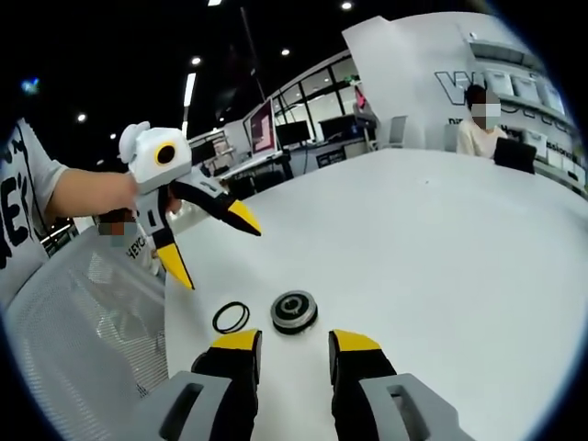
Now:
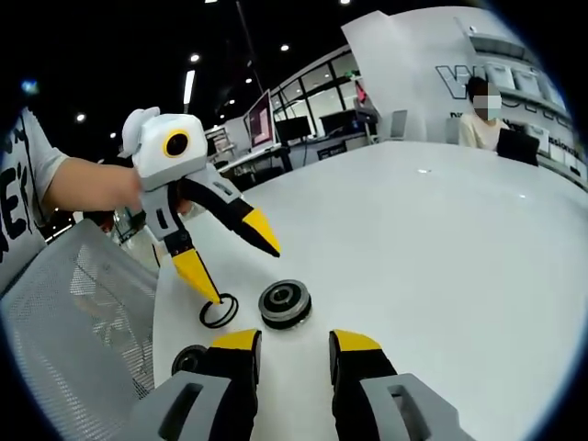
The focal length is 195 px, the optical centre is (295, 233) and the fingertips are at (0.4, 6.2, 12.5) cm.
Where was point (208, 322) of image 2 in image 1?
[220, 329]
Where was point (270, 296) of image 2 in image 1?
[281, 305]
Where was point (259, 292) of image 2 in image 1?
[271, 301]
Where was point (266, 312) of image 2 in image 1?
[278, 320]
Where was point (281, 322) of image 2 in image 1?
[291, 329]
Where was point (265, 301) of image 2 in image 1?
[276, 310]
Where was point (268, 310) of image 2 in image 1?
[279, 318]
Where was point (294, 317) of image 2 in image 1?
[303, 324]
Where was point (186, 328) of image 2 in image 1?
[200, 334]
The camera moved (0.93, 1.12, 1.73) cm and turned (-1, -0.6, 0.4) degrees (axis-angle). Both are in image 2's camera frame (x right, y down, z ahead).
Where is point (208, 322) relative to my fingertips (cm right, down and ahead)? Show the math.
In image 1: (220, 329)
Lens distortion: too large to triangulate
Depth: about 16.2 cm
Right of the camera: about -8.6 cm
Down from the camera: about 8.7 cm
From the fingertips = (right, down, depth) - fingertips = (-8.6, 8.7, 16.2) - (0.4, 6.2, 12.5) = (-9.0, 2.5, 3.7) cm
Is that point where the fingertips would close? no
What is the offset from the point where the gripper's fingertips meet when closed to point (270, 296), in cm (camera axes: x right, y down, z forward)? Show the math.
In image 1: (281, 305)
Lens distortion: small
Corrected for the turn = (281, 305) rotated by (1, 0.6, -0.4) degrees = (284, 301)
Disparity in x = 284 - 270 = 14 px
Pixels from centre = 284 - 295 = -11 px
Depth = (focal length * move right - pixels from centre * move ahead) / disparity = (195 * 0.93 - (-11) * 1.73) / 14 = (181.35 - (-19.03)) / 14 = 200.38 / 14 = 14.3 cm
Right of the camera: about -1.9 cm
Down from the camera: about 4.8 cm
From the fingertips = (right, down, depth) - fingertips = (-1.9, 4.8, 14.3) - (0.4, 6.2, 12.5) = (-2.3, -1.4, 1.8) cm
Is that point where the fingertips would close? no
